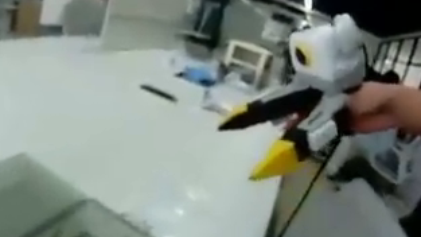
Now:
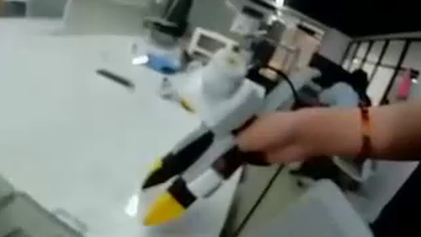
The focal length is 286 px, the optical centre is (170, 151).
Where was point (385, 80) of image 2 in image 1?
[417, 78]
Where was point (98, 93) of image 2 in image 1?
[145, 108]
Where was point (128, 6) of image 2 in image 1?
[162, 20]
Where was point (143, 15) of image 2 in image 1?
[177, 29]
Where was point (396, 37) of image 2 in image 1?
out of view
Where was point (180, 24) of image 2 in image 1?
[214, 36]
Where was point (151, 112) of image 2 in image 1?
[196, 124]
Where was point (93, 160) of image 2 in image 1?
[148, 170]
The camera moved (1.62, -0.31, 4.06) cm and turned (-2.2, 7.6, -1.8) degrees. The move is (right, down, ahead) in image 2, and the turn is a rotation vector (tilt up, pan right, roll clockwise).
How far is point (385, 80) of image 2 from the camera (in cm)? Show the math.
Same point in image 1: (417, 78)
Lens distortion: too large to triangulate
Depth ≈ 372.3 cm
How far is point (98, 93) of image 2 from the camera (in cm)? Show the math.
Same point in image 1: (145, 108)
Lens distortion: small
With the camera's turn undone = (145, 108) rotated by (2.2, -7.6, 1.8) degrees = (107, 94)
Parallax in x = 107 - 98 = 9 px, too small to triangulate
Depth ≈ 63.6 cm
